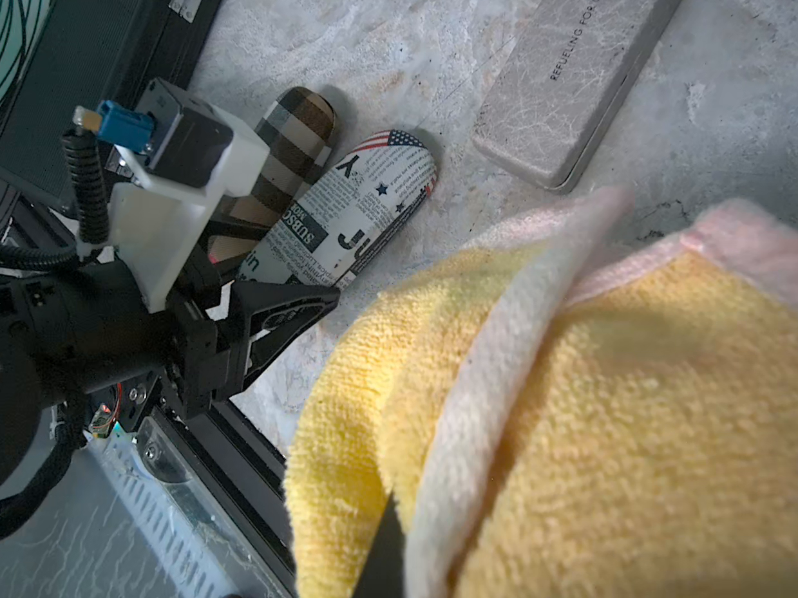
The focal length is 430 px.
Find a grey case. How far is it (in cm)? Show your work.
Location: (592, 40)
Edges: (538, 4), (643, 64)
Span in pixels = sqrt((643 - 538)**2 + (64 - 4)**2) = 121 px
Physical span ~ 7.3 cm
Distance from the camera = focal length * physical span / span in pixels = 430 * 7.3 / 121 = 25.9 cm
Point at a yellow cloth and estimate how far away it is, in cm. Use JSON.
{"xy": [646, 447], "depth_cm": 7.1}
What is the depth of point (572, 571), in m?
0.065
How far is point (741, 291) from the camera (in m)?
0.081
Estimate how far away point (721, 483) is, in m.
0.068
